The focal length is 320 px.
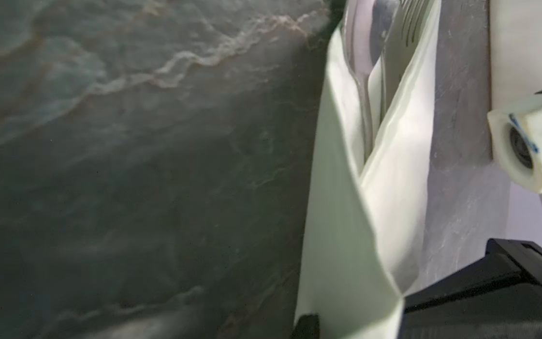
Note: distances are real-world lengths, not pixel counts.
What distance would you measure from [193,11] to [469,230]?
316 mm

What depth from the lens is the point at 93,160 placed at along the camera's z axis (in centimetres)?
7.2

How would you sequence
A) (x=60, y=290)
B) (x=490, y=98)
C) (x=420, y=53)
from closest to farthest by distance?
(x=60, y=290), (x=420, y=53), (x=490, y=98)

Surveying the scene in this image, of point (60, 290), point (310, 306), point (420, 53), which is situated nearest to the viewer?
point (60, 290)

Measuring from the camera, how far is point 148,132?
3.05 inches

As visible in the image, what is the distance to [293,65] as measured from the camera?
0.339 ft

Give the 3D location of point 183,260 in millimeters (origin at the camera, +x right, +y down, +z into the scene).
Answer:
(-20, 21, 88)

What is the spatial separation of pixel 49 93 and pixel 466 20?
259mm

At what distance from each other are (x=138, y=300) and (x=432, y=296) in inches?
4.64

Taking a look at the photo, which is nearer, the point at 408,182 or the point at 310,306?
the point at 310,306

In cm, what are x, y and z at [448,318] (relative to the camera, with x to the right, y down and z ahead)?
(7.0, 5.5, 12.2)

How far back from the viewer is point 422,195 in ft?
0.498

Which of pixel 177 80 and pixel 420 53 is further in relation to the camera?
pixel 420 53

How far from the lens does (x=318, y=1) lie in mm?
107

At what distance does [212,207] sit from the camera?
0.299ft

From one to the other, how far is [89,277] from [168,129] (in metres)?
0.032

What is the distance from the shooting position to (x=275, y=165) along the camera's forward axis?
104mm

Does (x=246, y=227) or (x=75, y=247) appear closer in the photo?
(x=75, y=247)

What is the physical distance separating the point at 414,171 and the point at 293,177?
0.067m

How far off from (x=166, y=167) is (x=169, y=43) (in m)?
0.026

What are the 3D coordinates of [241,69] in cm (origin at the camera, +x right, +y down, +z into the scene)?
(-0.7, -2.6, 9.1)

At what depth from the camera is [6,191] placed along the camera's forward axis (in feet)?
0.210

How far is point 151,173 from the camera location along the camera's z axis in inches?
3.13
